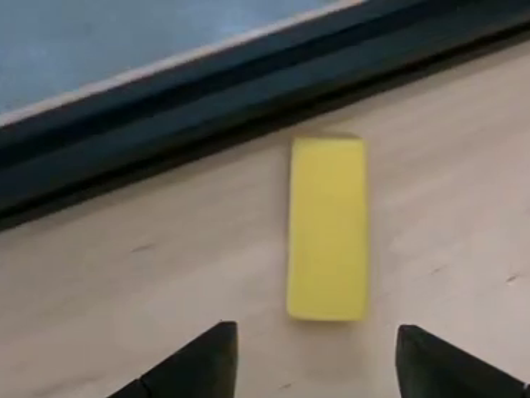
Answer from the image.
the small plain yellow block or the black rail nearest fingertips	The small plain yellow block.
